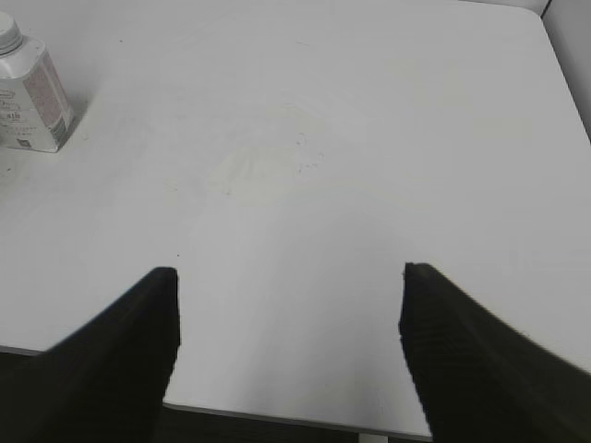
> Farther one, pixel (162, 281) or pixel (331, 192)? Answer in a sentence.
That's pixel (331, 192).
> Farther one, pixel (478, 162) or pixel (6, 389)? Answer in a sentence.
That's pixel (478, 162).
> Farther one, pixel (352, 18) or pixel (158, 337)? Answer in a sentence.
That's pixel (352, 18).
